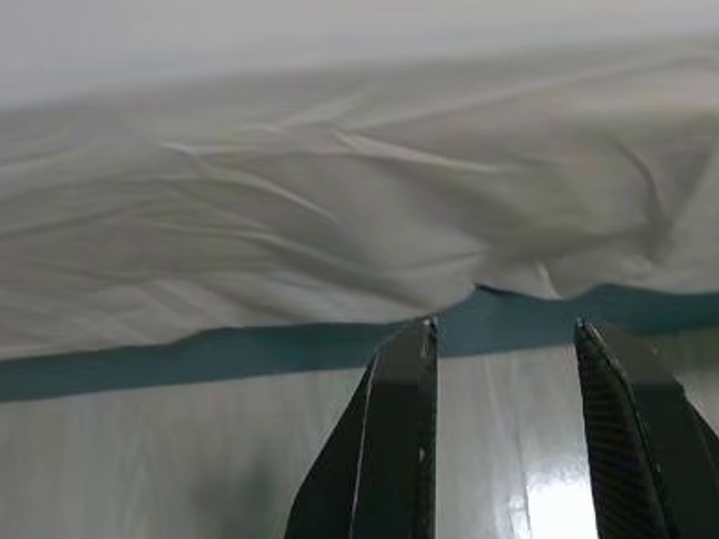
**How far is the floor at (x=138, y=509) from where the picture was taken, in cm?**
Roughly 74.1 centimeters

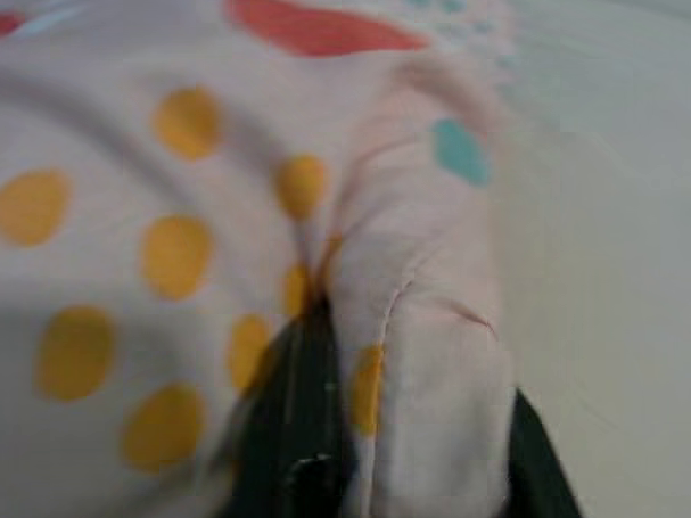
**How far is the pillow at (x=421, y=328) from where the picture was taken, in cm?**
Roughly 7.3 centimeters

